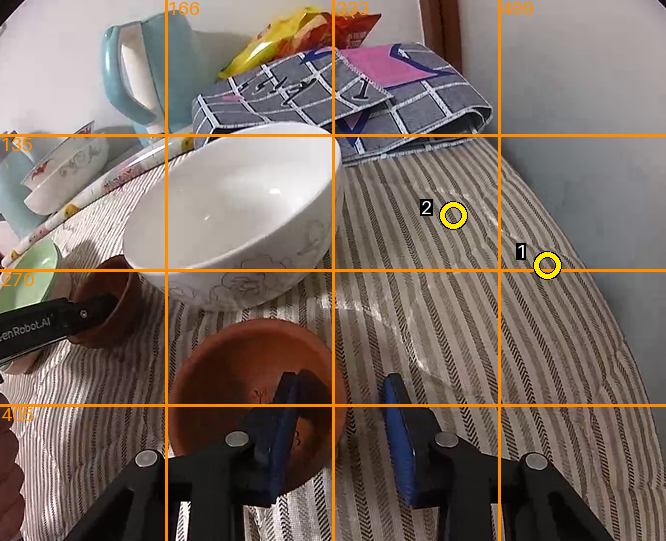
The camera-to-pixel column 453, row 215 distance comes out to 18.1 cm.
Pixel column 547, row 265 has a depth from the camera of 14.6 cm.
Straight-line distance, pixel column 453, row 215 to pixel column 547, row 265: 6.7 cm.
